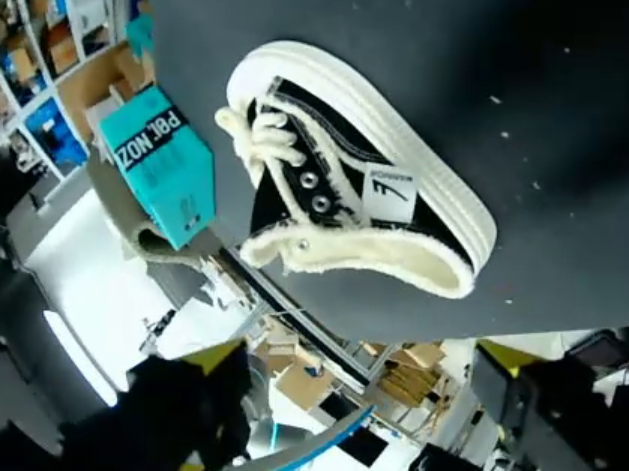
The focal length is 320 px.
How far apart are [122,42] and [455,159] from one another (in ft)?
7.190

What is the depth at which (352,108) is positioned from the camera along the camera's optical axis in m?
0.197

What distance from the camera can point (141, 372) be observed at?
6.9cm

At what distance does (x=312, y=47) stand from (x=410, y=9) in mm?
90

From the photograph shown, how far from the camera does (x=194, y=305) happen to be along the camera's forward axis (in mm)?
3064

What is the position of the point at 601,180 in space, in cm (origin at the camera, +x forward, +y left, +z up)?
(12.0, -15.9, 3.0)

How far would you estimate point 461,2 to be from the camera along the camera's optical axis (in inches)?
4.59

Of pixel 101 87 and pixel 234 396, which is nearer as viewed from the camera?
pixel 234 396

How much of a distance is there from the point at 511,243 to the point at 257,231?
18.3 centimetres

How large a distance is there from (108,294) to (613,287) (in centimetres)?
389.1

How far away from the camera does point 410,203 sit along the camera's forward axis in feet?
0.626

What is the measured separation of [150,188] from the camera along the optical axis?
1.580 feet

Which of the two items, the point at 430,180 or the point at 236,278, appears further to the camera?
the point at 236,278

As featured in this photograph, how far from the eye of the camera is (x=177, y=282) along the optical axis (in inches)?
115.10

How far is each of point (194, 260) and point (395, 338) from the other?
6.270 feet

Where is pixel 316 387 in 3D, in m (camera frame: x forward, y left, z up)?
(1.741, 0.013, -0.915)

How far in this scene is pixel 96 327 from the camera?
2.874m

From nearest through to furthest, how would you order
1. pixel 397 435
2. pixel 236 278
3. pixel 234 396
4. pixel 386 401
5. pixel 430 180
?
1. pixel 234 396
2. pixel 430 180
3. pixel 236 278
4. pixel 397 435
5. pixel 386 401

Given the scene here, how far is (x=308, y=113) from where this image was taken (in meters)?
0.204

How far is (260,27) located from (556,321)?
379 millimetres

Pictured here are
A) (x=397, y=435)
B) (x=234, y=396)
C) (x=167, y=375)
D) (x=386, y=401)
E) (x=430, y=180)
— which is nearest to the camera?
(x=167, y=375)

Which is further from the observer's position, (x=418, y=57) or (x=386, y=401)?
(x=386, y=401)

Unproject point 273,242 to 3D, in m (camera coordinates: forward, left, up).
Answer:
(0.191, 0.025, -0.004)
